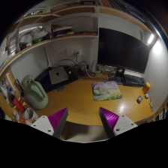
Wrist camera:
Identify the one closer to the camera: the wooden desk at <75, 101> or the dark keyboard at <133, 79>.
wooden desk
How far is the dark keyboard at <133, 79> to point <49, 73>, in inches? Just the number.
38.2
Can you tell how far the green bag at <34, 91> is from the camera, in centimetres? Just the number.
31.0
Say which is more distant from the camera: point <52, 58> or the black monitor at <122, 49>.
point <52, 58>
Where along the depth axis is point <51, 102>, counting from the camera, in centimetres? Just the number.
48.0
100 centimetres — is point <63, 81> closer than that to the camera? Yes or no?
yes
